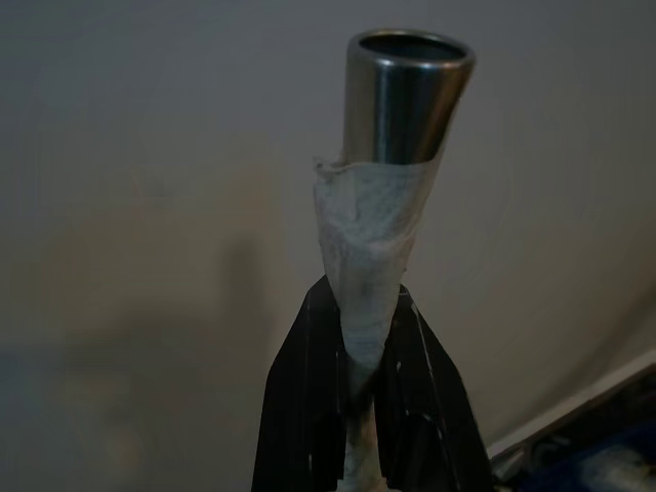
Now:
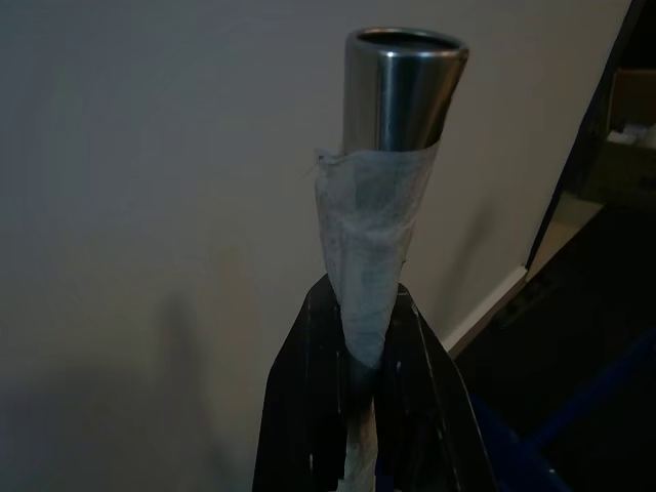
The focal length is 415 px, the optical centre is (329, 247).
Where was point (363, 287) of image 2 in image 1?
moved
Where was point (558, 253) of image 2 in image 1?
out of view
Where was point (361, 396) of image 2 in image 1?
on the gripper
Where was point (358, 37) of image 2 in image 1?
on the gripper
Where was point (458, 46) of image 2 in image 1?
on the gripper
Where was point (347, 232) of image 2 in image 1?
moved
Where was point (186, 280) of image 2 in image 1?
hidden
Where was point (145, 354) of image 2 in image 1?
hidden
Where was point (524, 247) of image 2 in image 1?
out of view
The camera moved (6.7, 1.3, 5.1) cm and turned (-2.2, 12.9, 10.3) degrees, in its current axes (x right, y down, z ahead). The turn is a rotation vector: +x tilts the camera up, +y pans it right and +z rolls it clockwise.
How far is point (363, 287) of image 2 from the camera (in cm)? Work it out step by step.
Match in image 1: it moved, so can't triangulate
Depth by eye ≈ 6.6 cm
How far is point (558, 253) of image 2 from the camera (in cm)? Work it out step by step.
Match in image 1: out of view, so can't triangulate
Depth by eye ≈ 90.6 cm
